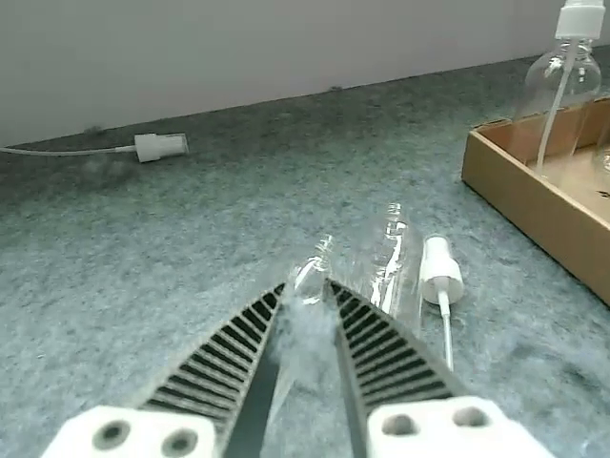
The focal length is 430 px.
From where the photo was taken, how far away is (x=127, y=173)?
0.35m

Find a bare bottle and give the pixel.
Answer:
(315, 263)

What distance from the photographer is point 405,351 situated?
0.10 meters

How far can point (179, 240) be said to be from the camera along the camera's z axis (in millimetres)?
288

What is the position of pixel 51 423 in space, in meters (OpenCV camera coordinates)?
(-0.115, 0.088, 0.196)

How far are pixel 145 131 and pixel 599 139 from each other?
1.309 ft

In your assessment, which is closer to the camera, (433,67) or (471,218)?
(471,218)

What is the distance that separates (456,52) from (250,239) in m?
0.35

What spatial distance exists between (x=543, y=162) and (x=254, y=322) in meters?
0.26

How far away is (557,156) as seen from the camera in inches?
11.51

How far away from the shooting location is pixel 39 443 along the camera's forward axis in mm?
189

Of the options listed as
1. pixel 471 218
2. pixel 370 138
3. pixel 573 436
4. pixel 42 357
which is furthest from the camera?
pixel 370 138

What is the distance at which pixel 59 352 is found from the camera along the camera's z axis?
0.22 metres

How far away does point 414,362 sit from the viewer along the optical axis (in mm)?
94

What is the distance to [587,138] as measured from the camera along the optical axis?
356 mm

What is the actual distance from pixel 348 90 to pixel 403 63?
68 millimetres

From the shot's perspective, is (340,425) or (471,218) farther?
(471,218)

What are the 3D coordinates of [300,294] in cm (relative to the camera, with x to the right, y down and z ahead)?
(-0.1, 2.0, 12.8)
